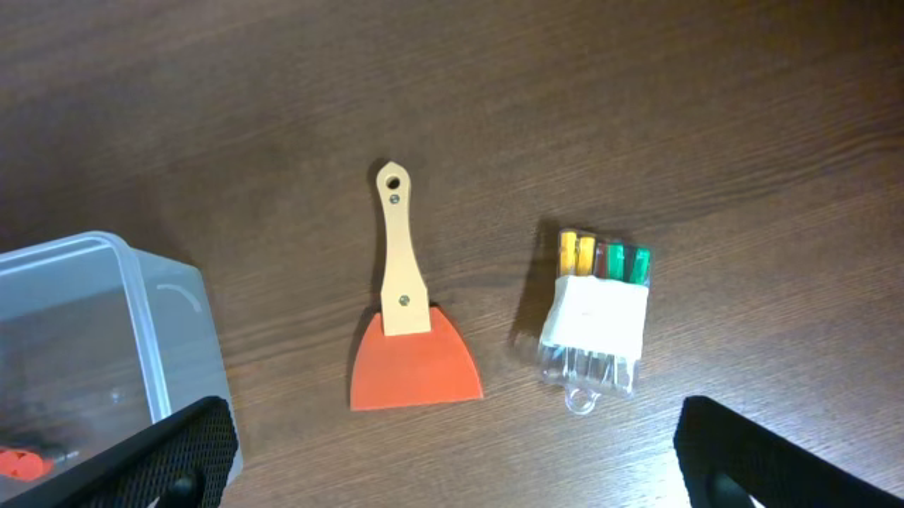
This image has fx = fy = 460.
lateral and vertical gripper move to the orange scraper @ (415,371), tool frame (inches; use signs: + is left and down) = (1.0, 5.9)
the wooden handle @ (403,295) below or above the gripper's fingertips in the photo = above
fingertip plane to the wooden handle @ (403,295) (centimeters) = 22.1
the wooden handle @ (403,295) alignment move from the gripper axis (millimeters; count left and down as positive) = (34, 97)
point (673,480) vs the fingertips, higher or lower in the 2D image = lower
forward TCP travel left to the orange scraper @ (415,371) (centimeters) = 19.9
